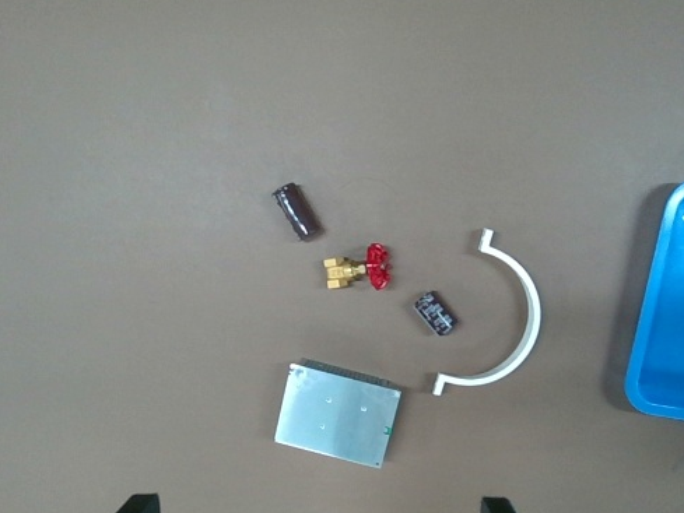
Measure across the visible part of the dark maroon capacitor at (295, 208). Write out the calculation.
Real size ≈ 6.3 cm
Opposite edges: (282, 186), (312, 235)
Size in the image = √((312 − 282)² + (235 − 186)²) = 57 px
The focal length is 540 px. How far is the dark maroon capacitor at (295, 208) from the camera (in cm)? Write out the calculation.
Depth = focal length × real size / size in the image = 540 × 6.3 / 57 = 59.7 cm
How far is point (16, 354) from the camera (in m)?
0.68
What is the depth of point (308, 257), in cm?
63.8
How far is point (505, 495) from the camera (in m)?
0.67
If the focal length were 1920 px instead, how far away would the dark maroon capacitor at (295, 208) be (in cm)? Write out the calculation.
Depth = focal length × real size / size in the image = 1920 × 6.3 / 57 = 212.2 cm
